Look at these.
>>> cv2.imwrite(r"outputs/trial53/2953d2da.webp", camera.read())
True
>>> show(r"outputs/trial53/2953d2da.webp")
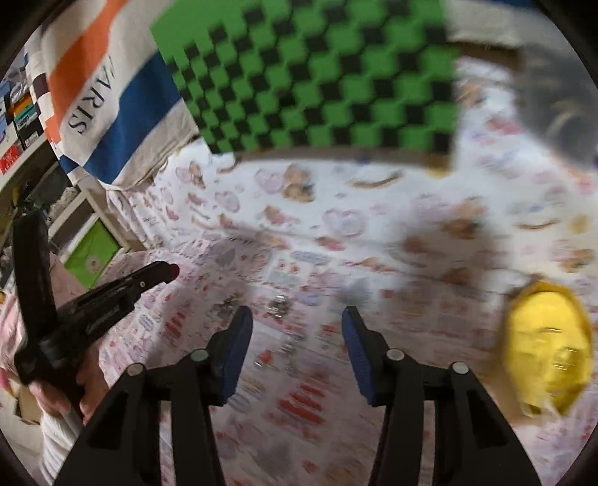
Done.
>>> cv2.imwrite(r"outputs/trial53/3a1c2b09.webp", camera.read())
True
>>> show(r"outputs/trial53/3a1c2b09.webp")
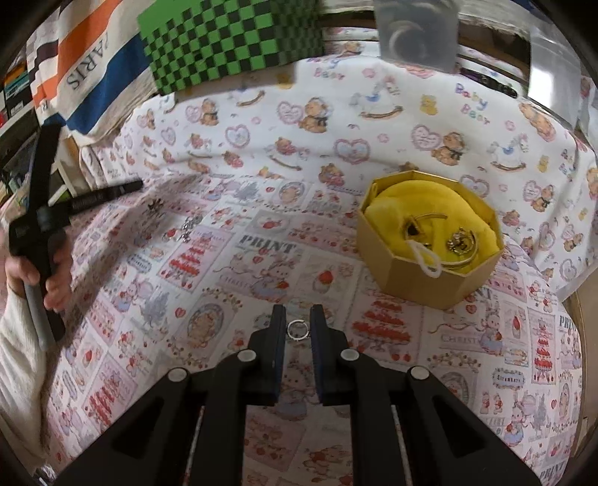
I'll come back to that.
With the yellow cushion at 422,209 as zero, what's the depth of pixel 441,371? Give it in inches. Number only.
-3.0
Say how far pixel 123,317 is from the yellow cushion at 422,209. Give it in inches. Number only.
11.5
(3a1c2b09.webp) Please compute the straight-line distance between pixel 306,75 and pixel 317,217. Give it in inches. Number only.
5.4
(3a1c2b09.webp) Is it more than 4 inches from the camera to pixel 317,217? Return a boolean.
true
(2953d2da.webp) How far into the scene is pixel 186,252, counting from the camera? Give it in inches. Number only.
12.9
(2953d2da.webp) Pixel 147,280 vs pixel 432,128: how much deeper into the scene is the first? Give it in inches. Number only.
3.5
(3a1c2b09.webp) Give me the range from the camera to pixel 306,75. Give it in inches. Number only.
6.3
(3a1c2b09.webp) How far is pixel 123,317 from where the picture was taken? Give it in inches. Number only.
6.2
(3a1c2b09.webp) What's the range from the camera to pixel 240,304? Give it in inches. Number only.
6.4
